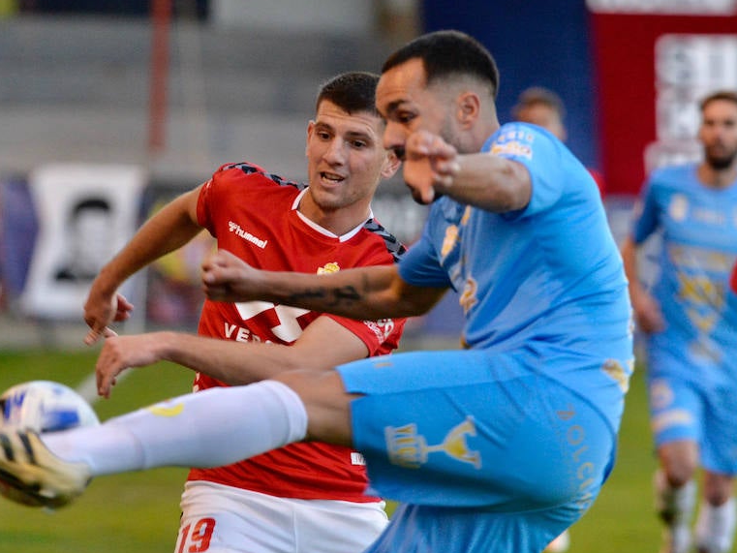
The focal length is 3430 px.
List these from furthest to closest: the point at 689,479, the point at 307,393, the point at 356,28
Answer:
the point at 356,28, the point at 689,479, the point at 307,393

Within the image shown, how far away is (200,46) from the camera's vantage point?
59649 millimetres

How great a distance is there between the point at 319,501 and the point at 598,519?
11.8 meters

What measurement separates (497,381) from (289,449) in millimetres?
1847

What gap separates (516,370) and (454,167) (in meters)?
0.68

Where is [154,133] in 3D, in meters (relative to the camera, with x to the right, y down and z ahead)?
(-3.17, -2.12, 50.71)

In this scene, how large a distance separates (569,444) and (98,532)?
11.7 m

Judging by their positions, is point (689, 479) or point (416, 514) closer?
point (416, 514)

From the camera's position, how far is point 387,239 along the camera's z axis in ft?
32.9

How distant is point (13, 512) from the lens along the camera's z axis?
812 inches

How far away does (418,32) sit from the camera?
52.8 meters

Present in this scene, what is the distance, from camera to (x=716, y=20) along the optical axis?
134ft

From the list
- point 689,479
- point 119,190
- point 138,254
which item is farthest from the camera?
point 119,190

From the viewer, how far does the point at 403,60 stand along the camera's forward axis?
8166 mm

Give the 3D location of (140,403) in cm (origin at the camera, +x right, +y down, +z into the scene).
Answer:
(-198, 110, 2981)

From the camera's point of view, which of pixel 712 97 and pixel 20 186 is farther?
pixel 20 186

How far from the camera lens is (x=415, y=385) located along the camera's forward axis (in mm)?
7837

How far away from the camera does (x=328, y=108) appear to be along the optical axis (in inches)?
383

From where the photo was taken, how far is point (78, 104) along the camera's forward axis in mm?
58421

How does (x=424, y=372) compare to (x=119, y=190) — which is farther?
(x=119, y=190)

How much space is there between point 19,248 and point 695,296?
86.5ft

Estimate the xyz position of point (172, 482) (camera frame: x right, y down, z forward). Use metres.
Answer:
(-1.33, 1.40, 23.33)

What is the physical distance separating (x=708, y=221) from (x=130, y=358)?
8.80 metres
